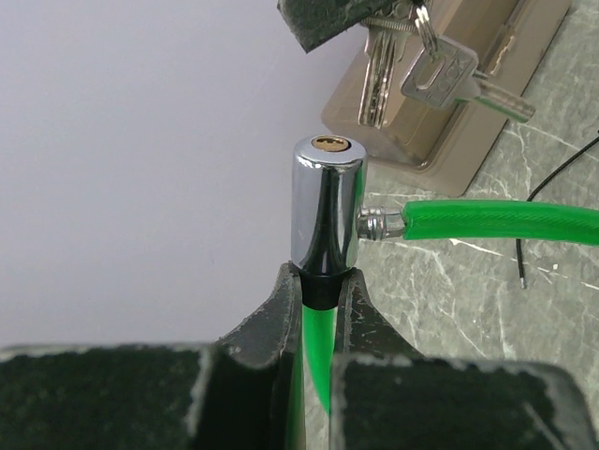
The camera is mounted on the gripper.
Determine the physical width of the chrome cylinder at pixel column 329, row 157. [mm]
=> Around 20 mm.
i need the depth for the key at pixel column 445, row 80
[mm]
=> Around 111 mm.
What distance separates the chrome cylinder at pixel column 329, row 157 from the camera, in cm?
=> Around 11.0 cm.
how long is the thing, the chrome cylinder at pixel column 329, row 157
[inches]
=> Around 1.7 in.
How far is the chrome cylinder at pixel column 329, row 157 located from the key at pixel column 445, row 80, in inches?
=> Around 1.5 in.
